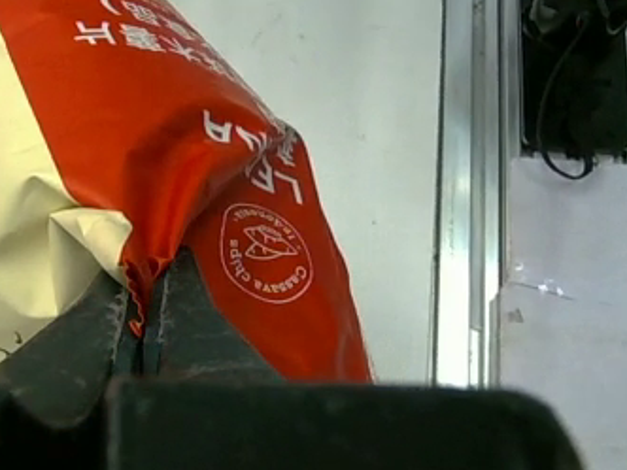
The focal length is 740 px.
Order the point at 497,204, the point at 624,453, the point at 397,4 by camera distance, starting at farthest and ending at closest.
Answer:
1. the point at 397,4
2. the point at 497,204
3. the point at 624,453

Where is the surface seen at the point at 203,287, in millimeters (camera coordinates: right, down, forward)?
(-18, 8, 117)

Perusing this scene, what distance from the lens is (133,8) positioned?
0.557 ft

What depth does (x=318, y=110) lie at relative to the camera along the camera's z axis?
56.5 cm

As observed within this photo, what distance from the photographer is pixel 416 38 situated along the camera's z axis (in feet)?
1.894

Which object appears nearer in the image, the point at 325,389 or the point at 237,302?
the point at 325,389

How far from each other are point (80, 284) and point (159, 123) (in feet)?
0.115

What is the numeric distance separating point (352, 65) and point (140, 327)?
49.6 centimetres

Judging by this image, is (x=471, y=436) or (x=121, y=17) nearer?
(x=471, y=436)

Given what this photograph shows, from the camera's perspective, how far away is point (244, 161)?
0.154 m

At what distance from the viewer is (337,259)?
0.176 metres

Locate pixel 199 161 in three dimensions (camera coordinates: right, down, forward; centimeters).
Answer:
(-2.2, -1.4, 14.4)

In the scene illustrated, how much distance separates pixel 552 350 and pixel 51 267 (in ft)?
1.395

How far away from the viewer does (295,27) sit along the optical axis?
0.586 meters

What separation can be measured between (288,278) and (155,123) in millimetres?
43

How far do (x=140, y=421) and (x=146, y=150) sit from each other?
4.26 inches

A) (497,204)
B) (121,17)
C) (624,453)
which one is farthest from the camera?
(497,204)

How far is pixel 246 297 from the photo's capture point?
0.149 metres

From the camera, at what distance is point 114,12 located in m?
0.164

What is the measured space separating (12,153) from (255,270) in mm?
54

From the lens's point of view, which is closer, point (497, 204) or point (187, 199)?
point (187, 199)

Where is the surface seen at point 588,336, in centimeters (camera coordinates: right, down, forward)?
(17.0, 6.3, 50.8)

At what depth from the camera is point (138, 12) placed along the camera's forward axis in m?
0.169
